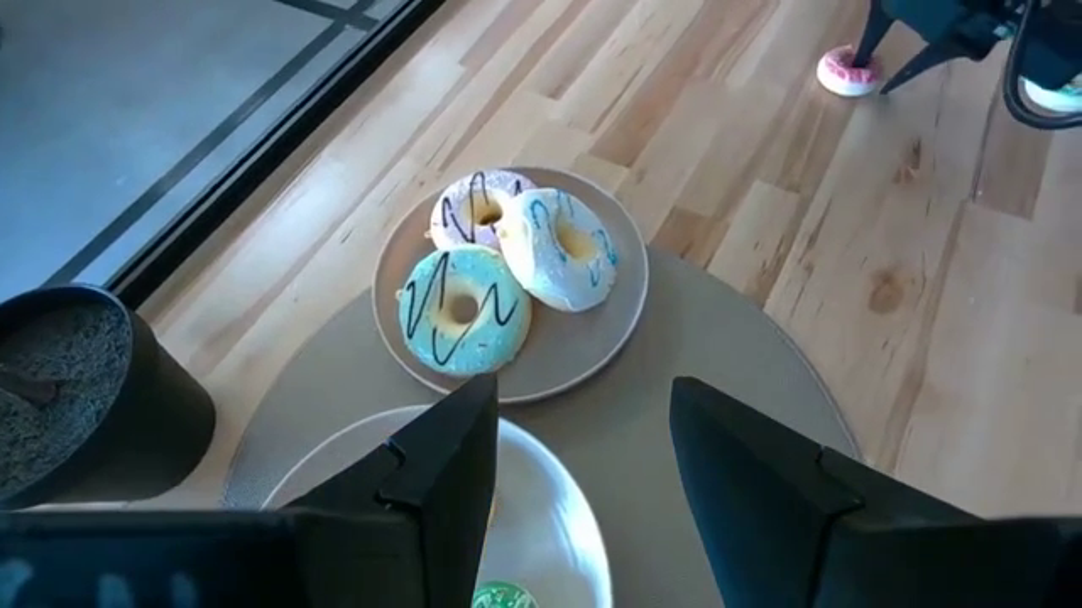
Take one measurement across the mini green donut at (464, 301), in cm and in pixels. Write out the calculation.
True span ≈ 8.2 cm
Opposite edges: (399, 310), (530, 310)
Span in pixels = 530 − 399 = 131 px
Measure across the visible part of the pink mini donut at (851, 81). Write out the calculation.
True span ≈ 4.9 cm
Opposite edges: (822, 58), (875, 88)
Span in pixels = √((875 − 822)² + (88 − 58)²) = 61 px
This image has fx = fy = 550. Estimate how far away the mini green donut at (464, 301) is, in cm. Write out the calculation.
Distance = focal length × true span ÷ span in pixels = 550 × 8.2 ÷ 131 = 34.4 cm
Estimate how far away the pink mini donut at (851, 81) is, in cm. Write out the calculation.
Distance = focal length × true span ÷ span in pixels = 550 × 4.9 ÷ 61 = 44.2 cm
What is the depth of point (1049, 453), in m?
0.300
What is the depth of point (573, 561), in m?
0.288
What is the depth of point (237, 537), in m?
0.034
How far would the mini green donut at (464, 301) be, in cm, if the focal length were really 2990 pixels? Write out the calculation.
Distance = focal length × true span ÷ span in pixels = 2990 × 8.2 ÷ 131 = 187.2 cm
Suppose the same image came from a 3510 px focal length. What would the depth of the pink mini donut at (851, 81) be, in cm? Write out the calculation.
Distance = focal length × true span ÷ span in pixels = 3510 × 4.9 ÷ 61 = 282.0 cm
